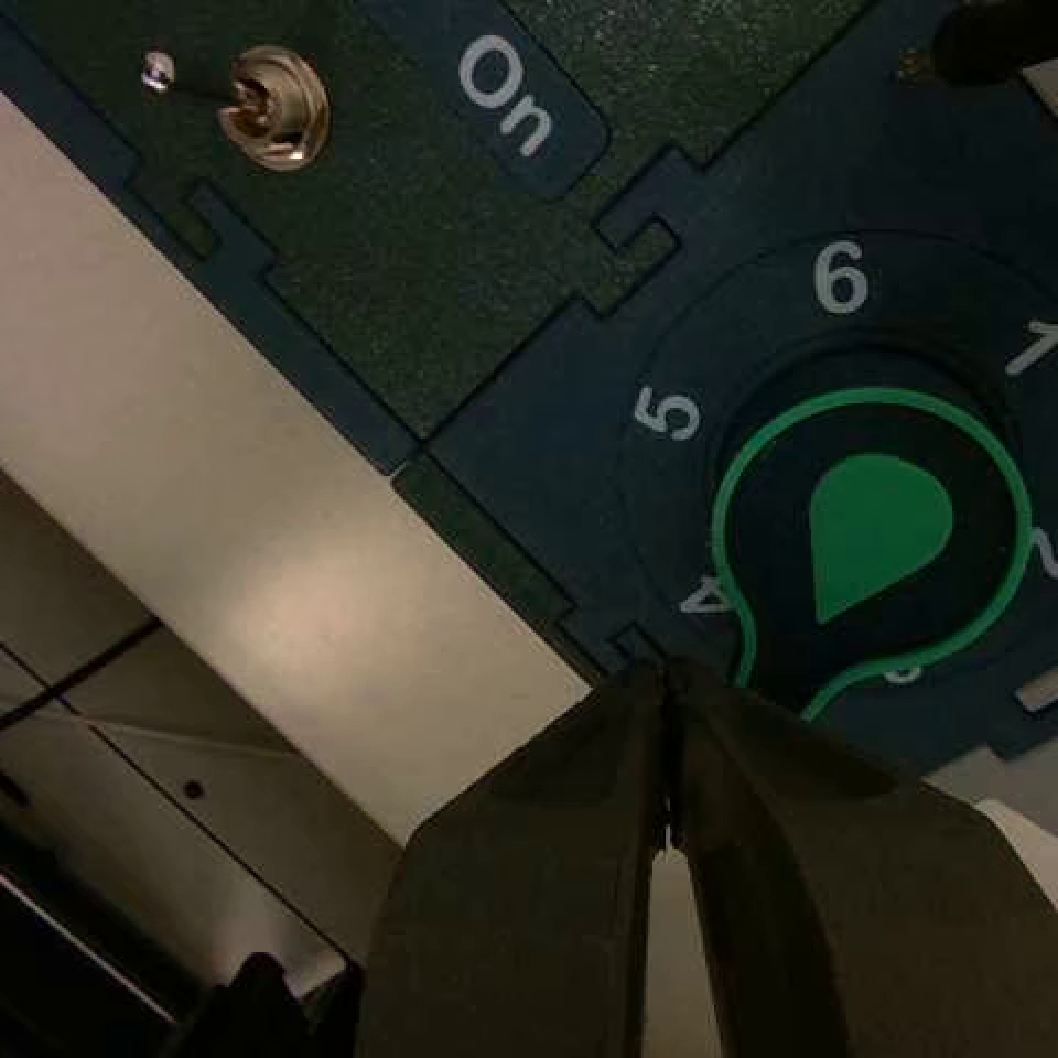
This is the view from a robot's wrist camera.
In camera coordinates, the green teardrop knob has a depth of 0.125 metres.
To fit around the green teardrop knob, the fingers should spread 0.041 metres.
